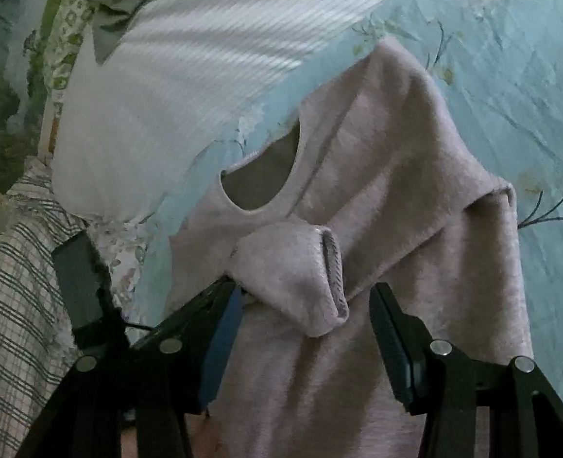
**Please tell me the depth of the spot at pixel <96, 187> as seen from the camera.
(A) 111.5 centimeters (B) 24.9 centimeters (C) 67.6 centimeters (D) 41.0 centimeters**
(C)

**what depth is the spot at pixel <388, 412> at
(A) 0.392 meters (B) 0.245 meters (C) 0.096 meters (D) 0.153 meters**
(D)

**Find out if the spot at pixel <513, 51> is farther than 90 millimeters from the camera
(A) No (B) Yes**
(B)

